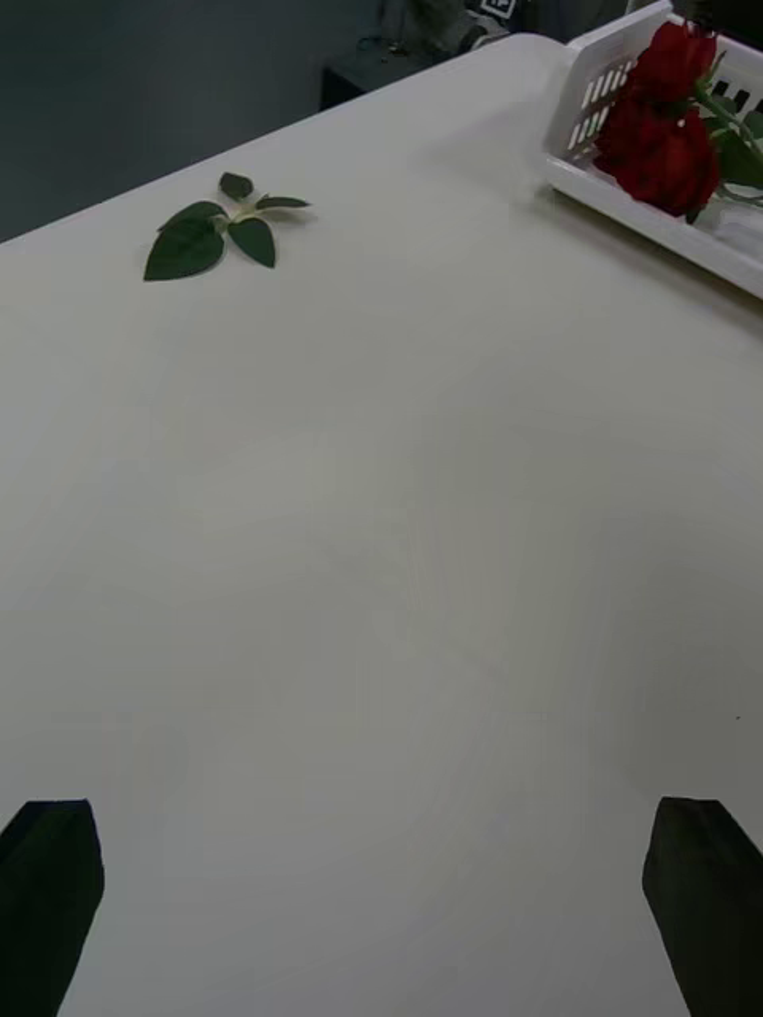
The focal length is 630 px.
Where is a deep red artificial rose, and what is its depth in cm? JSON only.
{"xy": [674, 61], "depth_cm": 59.0}
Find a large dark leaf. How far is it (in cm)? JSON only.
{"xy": [183, 248], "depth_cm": 47.1}
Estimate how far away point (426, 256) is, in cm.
53.2
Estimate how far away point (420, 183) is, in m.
0.599
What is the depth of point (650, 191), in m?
0.621
